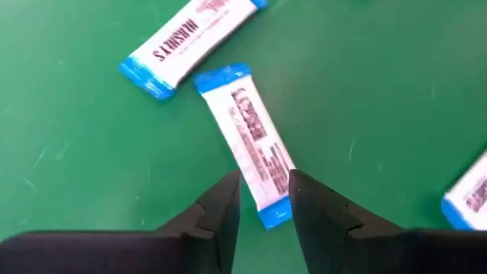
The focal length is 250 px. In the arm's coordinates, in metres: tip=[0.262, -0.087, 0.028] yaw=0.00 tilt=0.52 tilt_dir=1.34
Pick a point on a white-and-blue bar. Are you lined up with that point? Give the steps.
White-and-blue bar: at (247, 141)
Spot straight below the gripper: (257, 181)
Offset right in the picture ≈ -0.006 m
Offset up in the picture ≈ 0.022 m
Picture right, in the arm's axes = (cos(yaw), sin(yaw)) = (cos(0.00), sin(0.00)) = (1.000, 0.000)
Picture up, in the arm's axes = (-sin(yaw), cos(yaw)) = (0.000, 1.000)
Move = offset right × picture right + offset up × picture up = -0.006 × (1.000, 0.000) + 0.022 × (0.000, 1.000) = (-0.006, 0.022) m
New position = tip + move = (0.262, -0.087) + (-0.006, 0.022) = (0.256, -0.065) m
Distance to move = √((-0.006)² + 0.022²) = 0.023 m
Lined up (within 0.02 m)? 0.023 ≥ 0.02, so no
